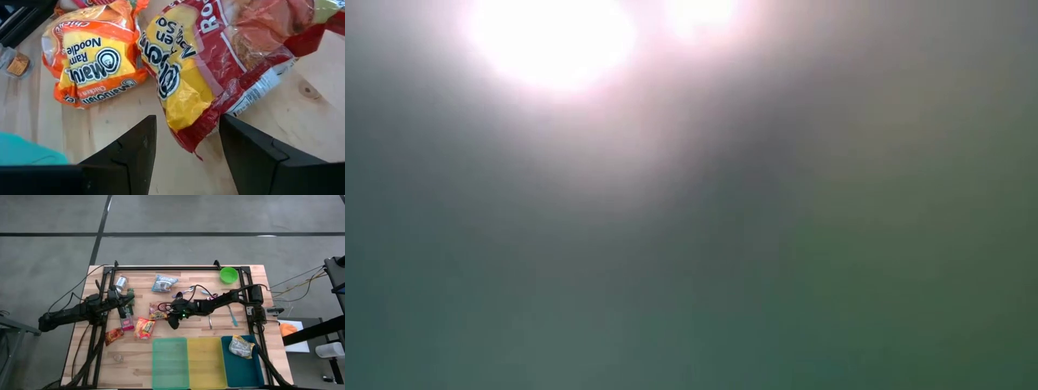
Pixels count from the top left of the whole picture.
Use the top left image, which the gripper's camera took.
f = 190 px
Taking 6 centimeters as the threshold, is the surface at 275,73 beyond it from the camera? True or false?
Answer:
true
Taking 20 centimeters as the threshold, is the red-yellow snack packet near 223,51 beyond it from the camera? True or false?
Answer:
false
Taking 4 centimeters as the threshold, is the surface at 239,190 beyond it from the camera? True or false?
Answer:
true
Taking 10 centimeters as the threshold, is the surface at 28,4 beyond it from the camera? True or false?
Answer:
true
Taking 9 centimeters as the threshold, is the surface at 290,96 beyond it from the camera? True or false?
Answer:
true
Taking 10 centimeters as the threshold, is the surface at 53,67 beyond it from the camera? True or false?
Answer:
true
